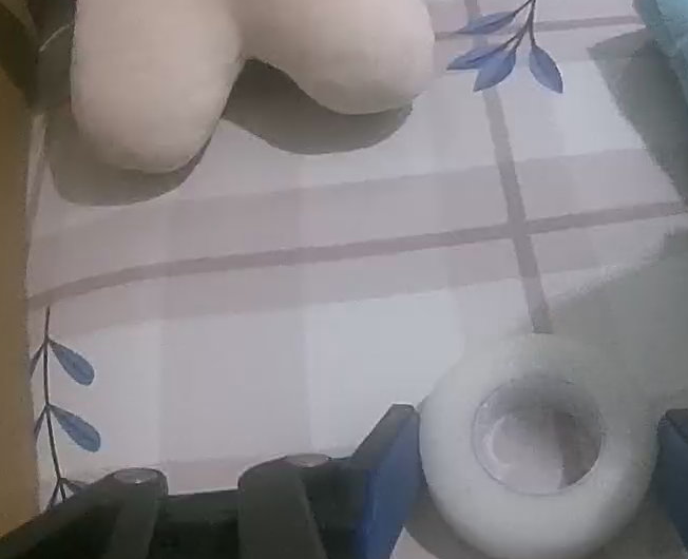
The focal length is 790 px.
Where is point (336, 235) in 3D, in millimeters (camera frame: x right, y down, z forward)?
(-2, -12, 212)

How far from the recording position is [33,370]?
0.206 meters

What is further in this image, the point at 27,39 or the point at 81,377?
the point at 27,39

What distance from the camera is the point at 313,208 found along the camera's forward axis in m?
0.218

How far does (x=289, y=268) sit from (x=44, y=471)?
84 millimetres

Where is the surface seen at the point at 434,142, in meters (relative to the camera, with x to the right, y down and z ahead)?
(0.025, -0.039, 0.224)

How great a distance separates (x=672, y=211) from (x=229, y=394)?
0.410ft

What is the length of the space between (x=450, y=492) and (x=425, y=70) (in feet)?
0.396

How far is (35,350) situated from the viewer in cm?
20.9

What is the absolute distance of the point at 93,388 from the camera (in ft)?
0.652

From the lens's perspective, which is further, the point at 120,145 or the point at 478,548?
the point at 120,145

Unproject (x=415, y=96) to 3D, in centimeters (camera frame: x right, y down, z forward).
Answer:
(1.9, -5.1, 21.9)

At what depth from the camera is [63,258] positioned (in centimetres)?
22.4

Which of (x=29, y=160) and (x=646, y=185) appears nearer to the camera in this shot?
(x=646, y=185)

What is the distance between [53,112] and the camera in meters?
0.259

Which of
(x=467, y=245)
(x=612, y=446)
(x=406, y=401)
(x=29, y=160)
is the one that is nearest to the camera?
(x=612, y=446)

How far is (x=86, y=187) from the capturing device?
0.776 ft

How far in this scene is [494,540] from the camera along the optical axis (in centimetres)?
14.3

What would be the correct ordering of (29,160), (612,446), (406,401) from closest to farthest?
(612,446) < (406,401) < (29,160)

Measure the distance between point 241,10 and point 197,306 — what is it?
0.081m

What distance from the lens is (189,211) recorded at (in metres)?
0.224

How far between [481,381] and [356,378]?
0.042 m

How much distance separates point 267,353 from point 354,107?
0.233 ft
